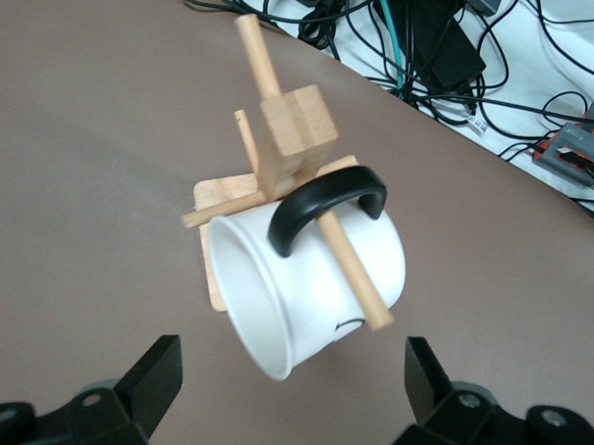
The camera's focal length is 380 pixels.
TCP vertical move in camera frame for the handle near (346, 184): up
the handle near (346, 184) lateral side relative to the gripper: right
EE-frame vertical error the cup: 1.8 centimeters up
camera depth of the cup: 17.9 centimeters
the cup lateral position vs fingertips: 0.2 centimeters left
jaw tips to the handle near (346, 184) forward along the gripper's pointing direction: 1.3 centimeters
